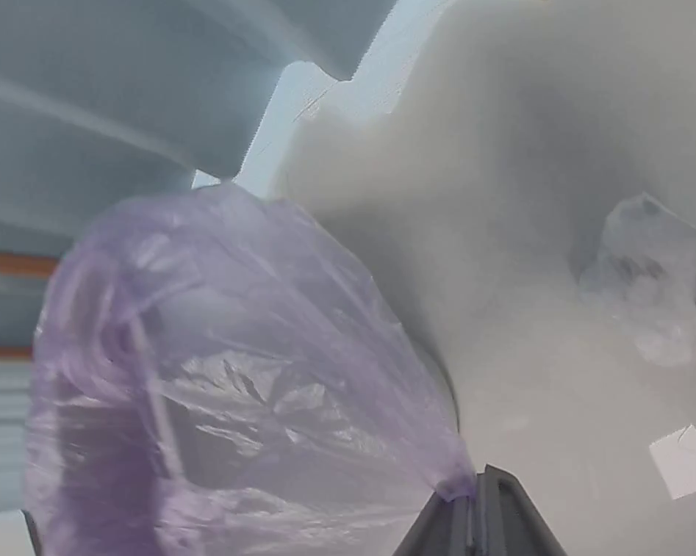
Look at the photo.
I'd like the distance from the camera to the surface at (675,273). Round it. Reply in plain English.
The surface at (675,273) sits 6 in from the camera.
how far away is the surface at (489,364) from the camera in this shot
Round it. Reply in plain English.
Seen from the camera, the surface at (489,364) lies at a depth of 11 in.
What is the depth value of the surface at (557,297)? Round it. Reply in plain English.
Along the camera's viewing axis, the surface at (557,297) is 10 in out.
